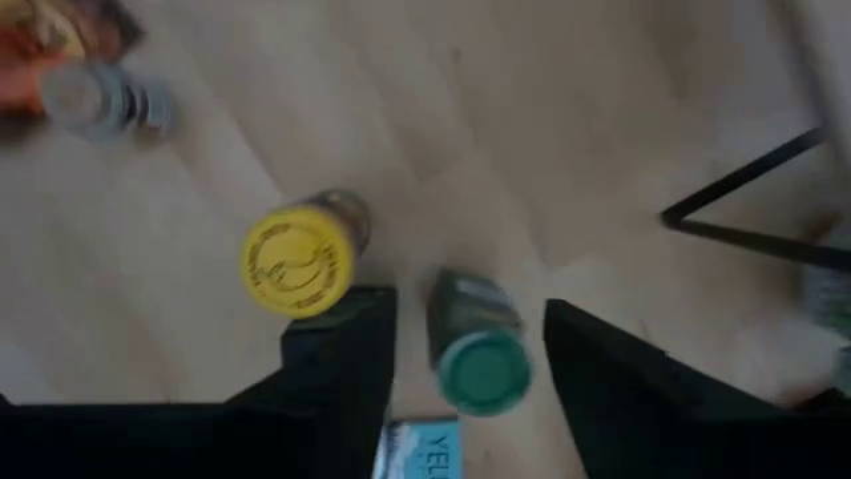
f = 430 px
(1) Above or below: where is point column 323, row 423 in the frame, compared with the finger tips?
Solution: below
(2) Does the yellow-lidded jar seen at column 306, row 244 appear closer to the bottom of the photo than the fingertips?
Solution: no
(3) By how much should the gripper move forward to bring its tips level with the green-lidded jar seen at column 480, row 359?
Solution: 2.7 inches
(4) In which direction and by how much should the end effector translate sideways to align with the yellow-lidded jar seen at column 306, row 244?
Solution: left by 2.5 inches
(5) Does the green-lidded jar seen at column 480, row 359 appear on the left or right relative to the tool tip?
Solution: right
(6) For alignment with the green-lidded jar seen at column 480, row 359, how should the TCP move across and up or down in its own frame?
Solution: right by 0.5 inches and down by 2.5 inches
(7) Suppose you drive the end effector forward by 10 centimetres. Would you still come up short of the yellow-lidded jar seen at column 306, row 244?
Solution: no
